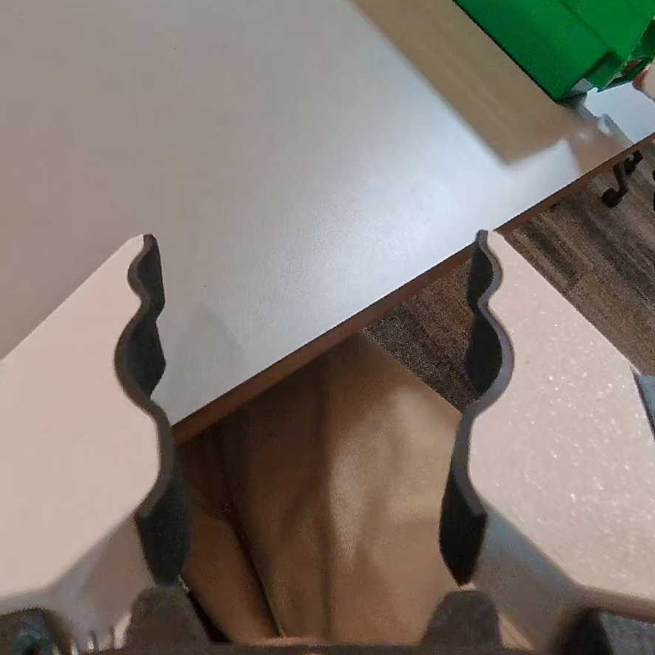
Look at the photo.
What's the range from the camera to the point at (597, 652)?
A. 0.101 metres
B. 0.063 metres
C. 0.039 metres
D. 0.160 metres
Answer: B. 0.063 metres
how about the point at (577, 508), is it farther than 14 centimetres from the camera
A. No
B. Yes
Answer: A. No
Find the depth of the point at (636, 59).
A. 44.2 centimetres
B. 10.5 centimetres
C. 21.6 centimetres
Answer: A. 44.2 centimetres
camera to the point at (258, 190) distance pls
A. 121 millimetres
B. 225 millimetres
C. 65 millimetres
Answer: B. 225 millimetres
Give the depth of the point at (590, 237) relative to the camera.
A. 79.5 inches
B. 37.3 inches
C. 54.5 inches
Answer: A. 79.5 inches
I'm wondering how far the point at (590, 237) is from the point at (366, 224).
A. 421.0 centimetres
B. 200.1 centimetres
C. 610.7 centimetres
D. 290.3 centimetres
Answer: B. 200.1 centimetres
